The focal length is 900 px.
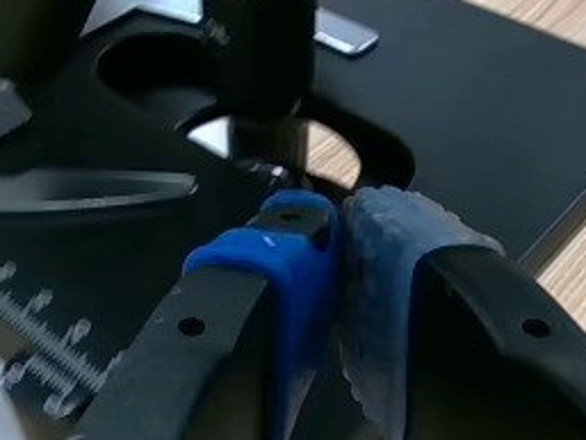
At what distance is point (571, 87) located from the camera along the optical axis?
19.6cm

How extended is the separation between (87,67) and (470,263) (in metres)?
0.121

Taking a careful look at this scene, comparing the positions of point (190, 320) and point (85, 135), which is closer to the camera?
point (190, 320)

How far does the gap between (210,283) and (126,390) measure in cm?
2.3

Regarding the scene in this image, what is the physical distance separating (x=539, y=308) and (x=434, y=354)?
1.5 cm

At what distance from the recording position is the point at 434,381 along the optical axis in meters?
0.106

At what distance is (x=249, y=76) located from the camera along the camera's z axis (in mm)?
171

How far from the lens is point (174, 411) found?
0.264 ft

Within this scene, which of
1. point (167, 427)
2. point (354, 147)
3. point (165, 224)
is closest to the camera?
point (167, 427)

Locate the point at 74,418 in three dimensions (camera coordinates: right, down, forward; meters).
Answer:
(-0.033, 0.030, 0.133)

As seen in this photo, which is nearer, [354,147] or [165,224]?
[165,224]

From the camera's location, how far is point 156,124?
0.606 ft

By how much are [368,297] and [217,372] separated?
0.129 feet

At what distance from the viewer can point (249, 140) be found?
0.188 metres

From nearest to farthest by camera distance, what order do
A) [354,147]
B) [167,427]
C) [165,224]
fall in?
[167,427] < [165,224] < [354,147]

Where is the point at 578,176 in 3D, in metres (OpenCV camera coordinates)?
(0.055, -0.008, 0.175)

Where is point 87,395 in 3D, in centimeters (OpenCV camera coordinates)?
(-3.1, 2.7, 13.5)

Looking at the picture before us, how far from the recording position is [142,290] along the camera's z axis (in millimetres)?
151

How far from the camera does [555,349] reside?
89 millimetres

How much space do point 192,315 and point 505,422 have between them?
34 mm

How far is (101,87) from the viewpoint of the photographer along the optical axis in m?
0.196

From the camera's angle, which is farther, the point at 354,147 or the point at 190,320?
the point at 354,147
